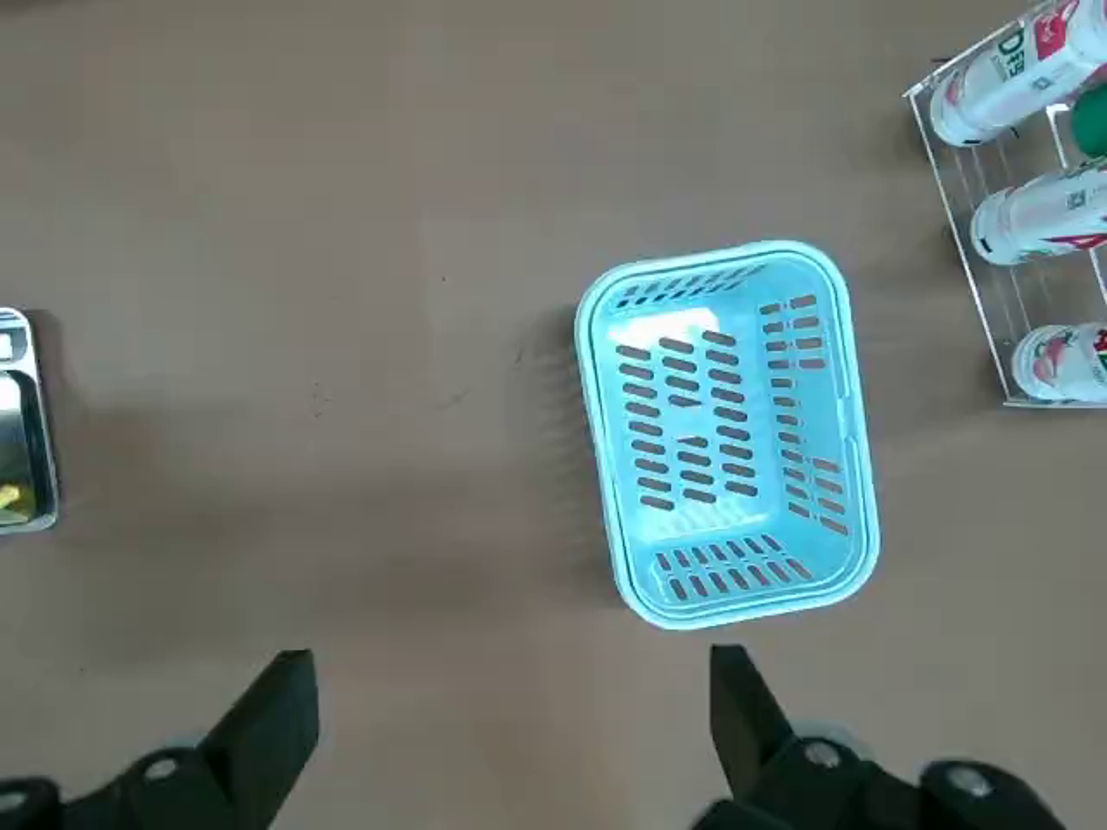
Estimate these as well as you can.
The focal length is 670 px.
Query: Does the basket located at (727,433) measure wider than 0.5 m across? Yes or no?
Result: no
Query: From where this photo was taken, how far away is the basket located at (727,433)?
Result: Estimated at 63.9 cm.
